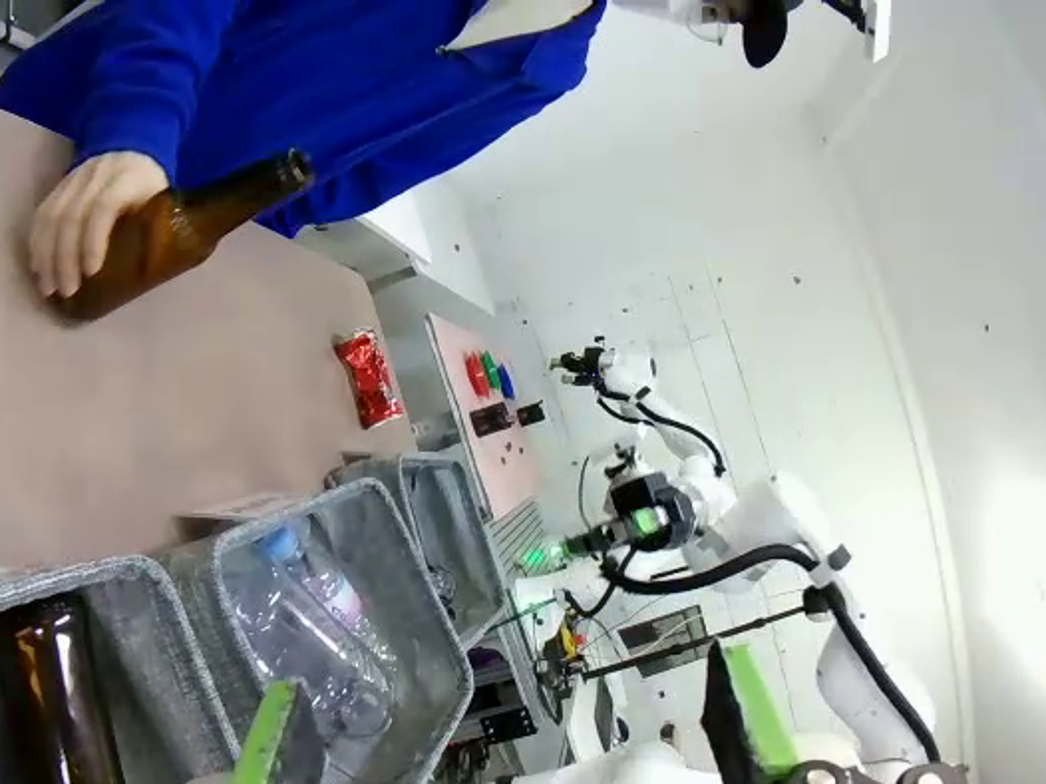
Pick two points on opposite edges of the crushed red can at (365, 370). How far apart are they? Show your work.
Physical size ≈ 12.2 cm
Edge pixels: (352, 332), (384, 422)
Size in pixels = sqrt((384 - 352)^2 + (422 - 332)^2) = 96 px
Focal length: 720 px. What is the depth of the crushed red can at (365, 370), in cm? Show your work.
Depth = focal length * physical size / size in pixels = 720 * 12.2 / 96 = 91.5 cm
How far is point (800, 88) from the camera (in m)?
2.532
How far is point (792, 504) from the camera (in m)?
0.803
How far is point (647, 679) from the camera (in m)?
3.138
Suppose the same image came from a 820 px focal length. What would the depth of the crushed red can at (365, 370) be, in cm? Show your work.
Depth = focal length * physical size / size in pixels = 820 * 12.2 / 96 = 104.2 cm
